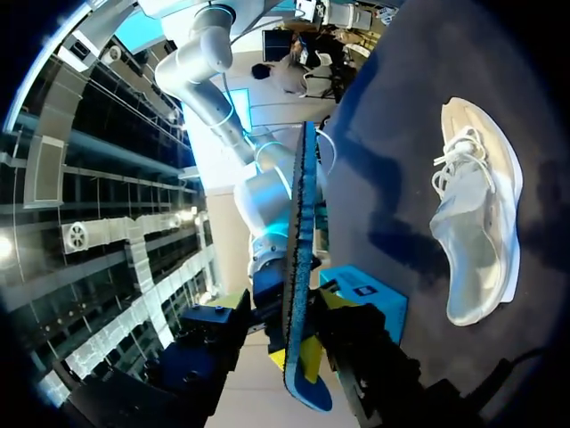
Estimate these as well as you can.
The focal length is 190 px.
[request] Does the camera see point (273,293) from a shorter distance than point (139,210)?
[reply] yes
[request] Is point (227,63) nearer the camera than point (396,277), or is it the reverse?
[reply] point (227,63)
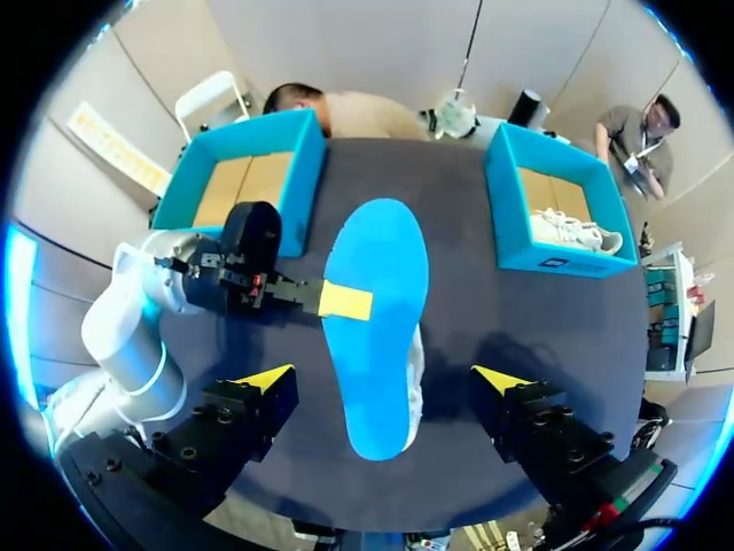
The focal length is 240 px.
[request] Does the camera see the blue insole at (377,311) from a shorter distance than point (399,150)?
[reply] yes
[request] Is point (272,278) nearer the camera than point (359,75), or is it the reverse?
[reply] point (272,278)
